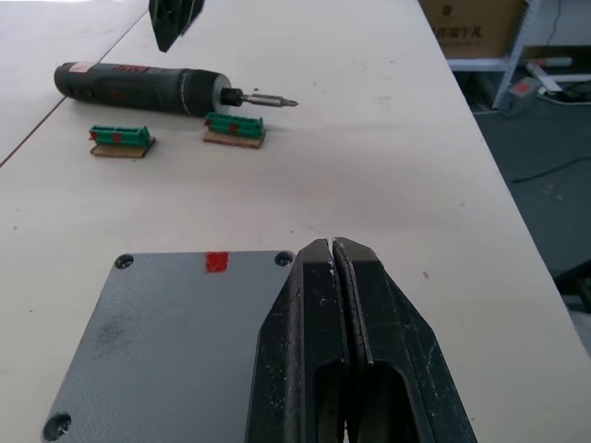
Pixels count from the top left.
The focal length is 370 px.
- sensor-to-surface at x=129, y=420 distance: 4 inches
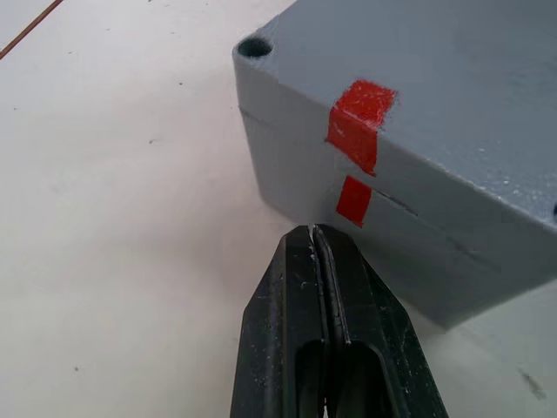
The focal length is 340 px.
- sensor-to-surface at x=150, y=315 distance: 4 inches
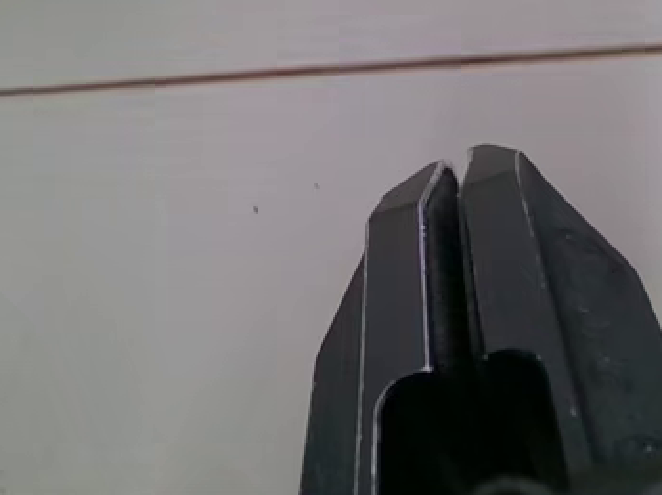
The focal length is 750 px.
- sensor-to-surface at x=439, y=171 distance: 3 inches
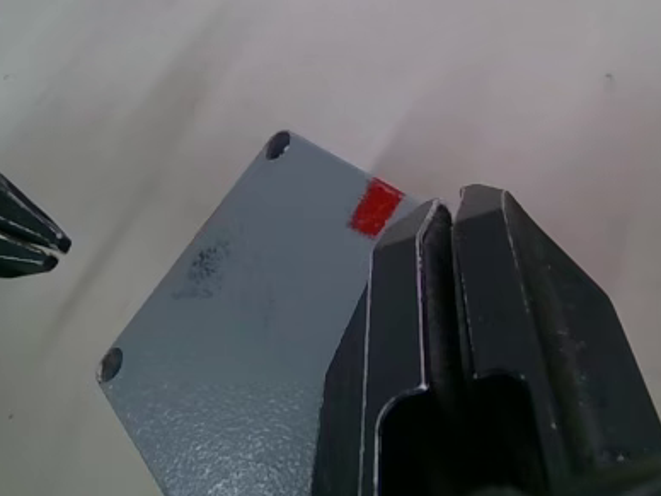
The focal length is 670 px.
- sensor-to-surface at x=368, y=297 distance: 3 inches
